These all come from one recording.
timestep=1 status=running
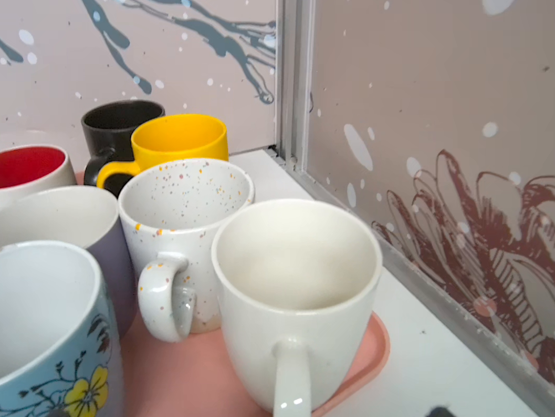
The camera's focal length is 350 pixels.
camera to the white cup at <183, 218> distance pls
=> From the viewpoint of this photo, the white cup at <183, 218> is 281 mm away.
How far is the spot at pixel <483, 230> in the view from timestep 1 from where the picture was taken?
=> The estimated depth of the spot at pixel <483, 230> in the view from timestep 1 from the camera is 303 mm.
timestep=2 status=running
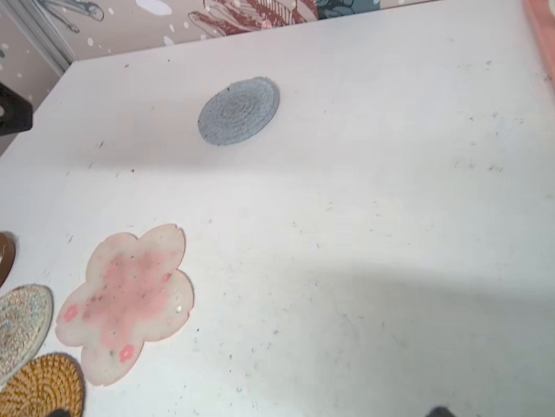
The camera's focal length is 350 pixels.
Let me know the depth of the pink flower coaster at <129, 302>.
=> From the viewpoint of this photo, the pink flower coaster at <129, 302> is 331 mm away.
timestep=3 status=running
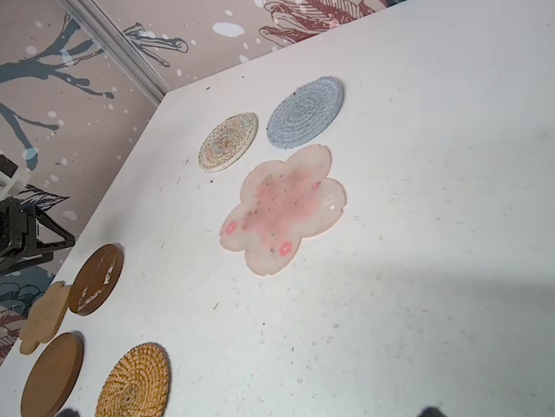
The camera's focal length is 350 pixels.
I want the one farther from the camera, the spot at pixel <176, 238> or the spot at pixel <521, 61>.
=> Between the spot at pixel <521, 61> and the spot at pixel <176, 238>, the one that lies farther from the camera is the spot at pixel <176, 238>.
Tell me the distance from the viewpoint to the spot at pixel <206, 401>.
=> The scene depth at the spot at pixel <206, 401> is 307 mm.
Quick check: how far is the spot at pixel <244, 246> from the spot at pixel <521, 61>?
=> A straight line from the spot at pixel <244, 246> to the spot at pixel <521, 61> would be 300 mm long.
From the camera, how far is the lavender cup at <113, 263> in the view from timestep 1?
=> The distance between the lens and the lavender cup at <113, 263> in the view from timestep 1 is 214 mm.
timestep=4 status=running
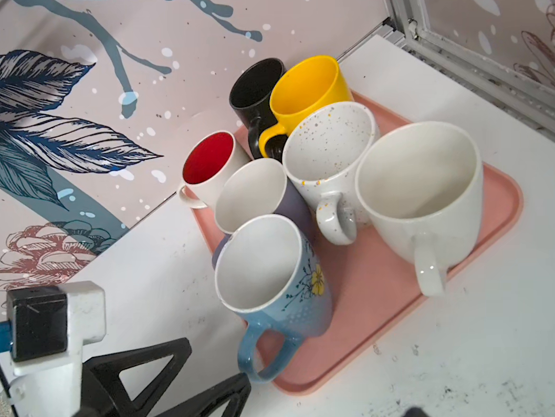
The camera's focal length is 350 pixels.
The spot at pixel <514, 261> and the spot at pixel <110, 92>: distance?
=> The actual distance between the spot at pixel <514, 261> and the spot at pixel <110, 92> is close to 525 mm.
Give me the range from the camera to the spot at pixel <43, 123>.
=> The depth of the spot at pixel <43, 123> is 505 mm.
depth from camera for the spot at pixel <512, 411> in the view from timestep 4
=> In camera coordinates, the spot at pixel <512, 411> in the view from timestep 4 has a depth of 245 mm.
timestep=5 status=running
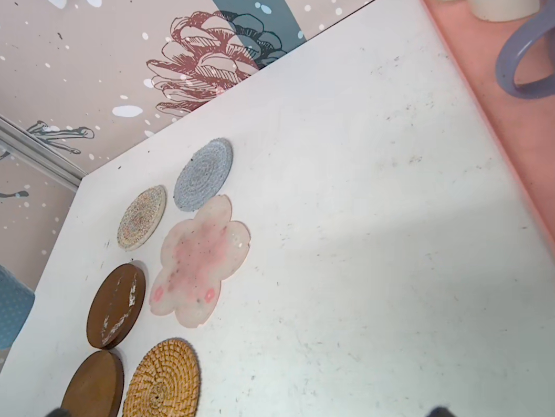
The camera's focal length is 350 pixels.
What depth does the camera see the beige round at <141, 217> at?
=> In camera coordinates, the beige round at <141, 217> has a depth of 528 mm.
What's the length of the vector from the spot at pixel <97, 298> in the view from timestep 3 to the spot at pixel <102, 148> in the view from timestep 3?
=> The distance from the spot at pixel <97, 298> in the view from timestep 3 to the spot at pixel <102, 148> in the view from timestep 3 is 393 mm.
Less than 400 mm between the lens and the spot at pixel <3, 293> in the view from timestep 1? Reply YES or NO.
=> YES.
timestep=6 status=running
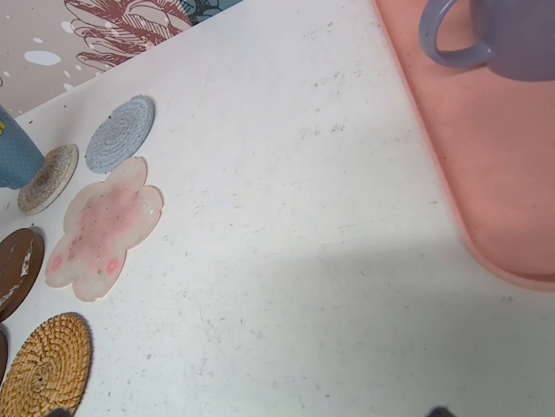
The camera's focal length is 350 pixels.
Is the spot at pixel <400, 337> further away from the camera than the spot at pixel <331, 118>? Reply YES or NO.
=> NO.
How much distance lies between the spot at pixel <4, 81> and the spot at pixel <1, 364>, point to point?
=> Going straight from the spot at pixel <4, 81> to the spot at pixel <1, 364> covers 533 mm.
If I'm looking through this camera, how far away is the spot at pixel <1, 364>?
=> The spot at pixel <1, 364> is at a depth of 319 mm.
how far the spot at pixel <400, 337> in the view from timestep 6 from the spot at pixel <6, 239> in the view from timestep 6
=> The distance of the spot at pixel <400, 337> in the view from timestep 6 from the spot at pixel <6, 239> in the view from timestep 6 is about 461 mm.
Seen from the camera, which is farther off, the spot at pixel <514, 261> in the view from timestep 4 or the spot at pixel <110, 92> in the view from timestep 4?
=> Ranking the spot at pixel <514, 261> in the view from timestep 4 and the spot at pixel <110, 92> in the view from timestep 4 by depth, the farther comes out as the spot at pixel <110, 92> in the view from timestep 4.
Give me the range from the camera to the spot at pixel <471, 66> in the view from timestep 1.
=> Seen from the camera, the spot at pixel <471, 66> in the view from timestep 1 lies at a depth of 279 mm.
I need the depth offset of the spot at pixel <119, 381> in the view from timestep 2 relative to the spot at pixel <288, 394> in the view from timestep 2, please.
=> Depth-wise, the spot at pixel <119, 381> in the view from timestep 2 exceeds the spot at pixel <288, 394> in the view from timestep 2 by 40 mm.
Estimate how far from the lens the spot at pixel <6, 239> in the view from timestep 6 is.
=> Measured from the camera, the spot at pixel <6, 239> in the view from timestep 6 is 413 mm away.
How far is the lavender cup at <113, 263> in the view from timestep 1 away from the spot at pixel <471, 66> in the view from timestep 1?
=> Taking depth into account, the lavender cup at <113, 263> in the view from timestep 1 and the spot at pixel <471, 66> in the view from timestep 1 are 286 mm apart.
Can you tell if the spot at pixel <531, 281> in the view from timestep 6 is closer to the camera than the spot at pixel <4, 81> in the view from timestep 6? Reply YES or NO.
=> YES.
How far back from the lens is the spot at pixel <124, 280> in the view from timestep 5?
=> The spot at pixel <124, 280> in the view from timestep 5 appears at a camera distance of 463 mm.
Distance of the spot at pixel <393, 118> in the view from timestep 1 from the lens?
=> The scene depth at the spot at pixel <393, 118> in the view from timestep 1 is 366 mm.
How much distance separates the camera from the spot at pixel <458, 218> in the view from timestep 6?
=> The distance between the lens and the spot at pixel <458, 218> in the view from timestep 6 is 203 mm.
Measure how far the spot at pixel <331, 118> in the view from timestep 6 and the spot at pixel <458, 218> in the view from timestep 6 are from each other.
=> The distance separating the spot at pixel <331, 118> in the view from timestep 6 and the spot at pixel <458, 218> in the view from timestep 6 is roughly 129 mm.
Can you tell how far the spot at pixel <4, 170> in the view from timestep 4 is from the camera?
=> The depth of the spot at pixel <4, 170> in the view from timestep 4 is 522 mm.
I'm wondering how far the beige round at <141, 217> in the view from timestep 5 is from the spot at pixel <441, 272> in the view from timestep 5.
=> The segment joining the spot at pixel <441, 272> in the view from timestep 5 and the beige round at <141, 217> in the view from timestep 5 has a length of 425 mm.
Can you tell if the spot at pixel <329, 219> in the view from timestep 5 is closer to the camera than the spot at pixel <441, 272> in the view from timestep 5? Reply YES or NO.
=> NO.
